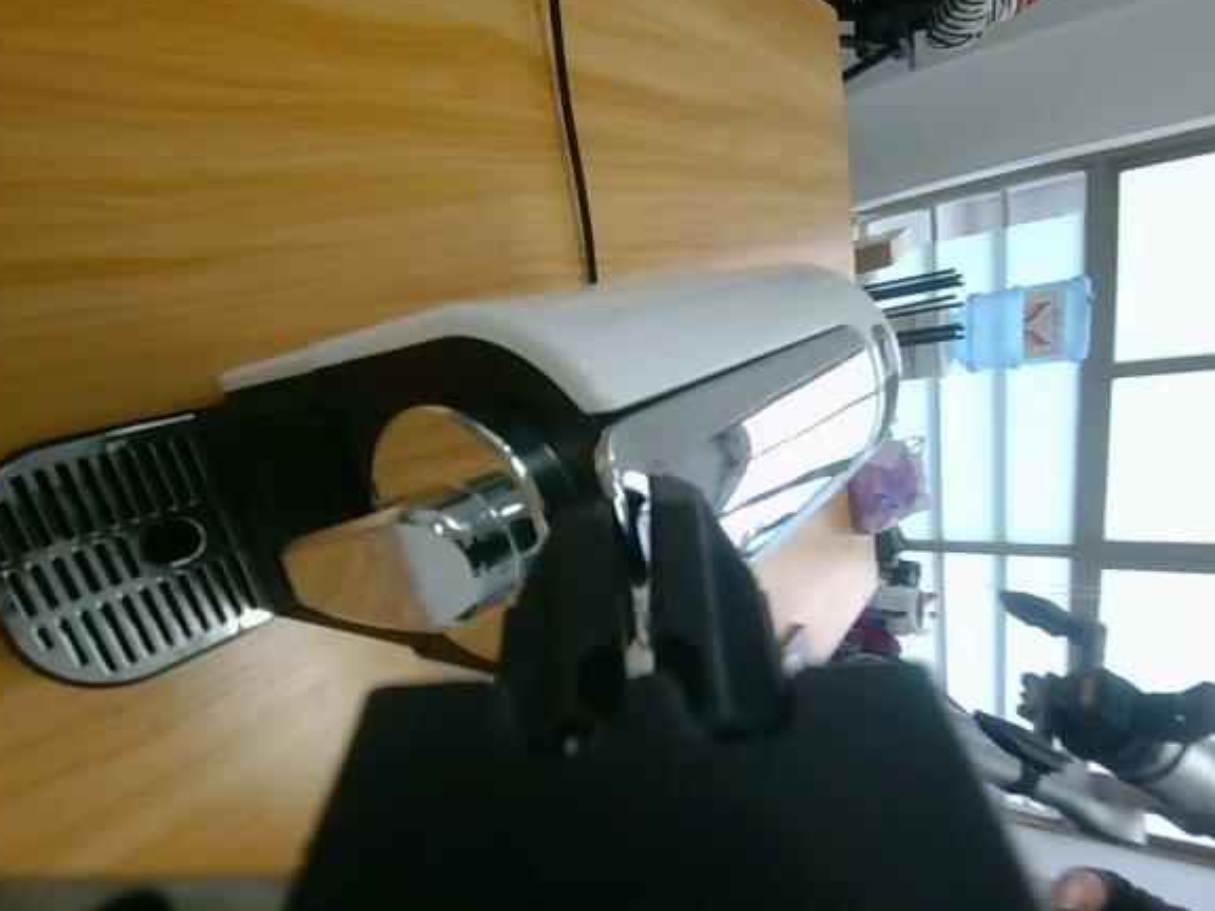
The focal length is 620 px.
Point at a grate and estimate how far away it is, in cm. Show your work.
Pixel: (108, 561)
Edges: (58, 443), (153, 673)
Size in the image = √((153 - 58)² + (673 - 443)²) = 249 px
True size ≈ 8.2 cm
Distance = focal length · true size / size in the image = 620 · 8.2 / 249 = 20.4 cm
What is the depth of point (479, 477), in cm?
13.7
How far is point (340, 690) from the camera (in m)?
0.306
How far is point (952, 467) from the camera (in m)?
1.893
